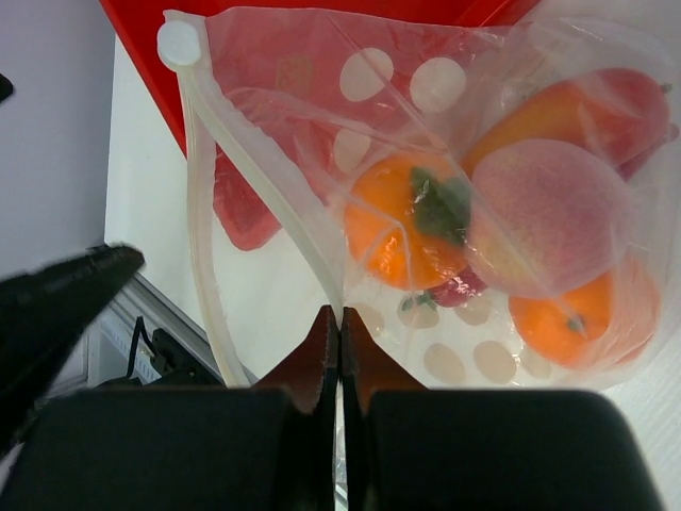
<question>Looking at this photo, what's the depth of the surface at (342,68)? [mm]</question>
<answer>Depth: 298 millimetres.</answer>
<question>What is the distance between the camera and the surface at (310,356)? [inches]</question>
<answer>Approximately 3.8 inches.</answer>
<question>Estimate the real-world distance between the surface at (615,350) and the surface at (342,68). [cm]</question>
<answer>It comes to 26.5 centimetres.</answer>
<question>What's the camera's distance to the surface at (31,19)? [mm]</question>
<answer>479 millimetres from the camera.</answer>
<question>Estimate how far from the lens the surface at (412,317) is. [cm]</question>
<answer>33.5 centimetres from the camera.</answer>
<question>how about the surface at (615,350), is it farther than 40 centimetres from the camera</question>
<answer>nope</answer>
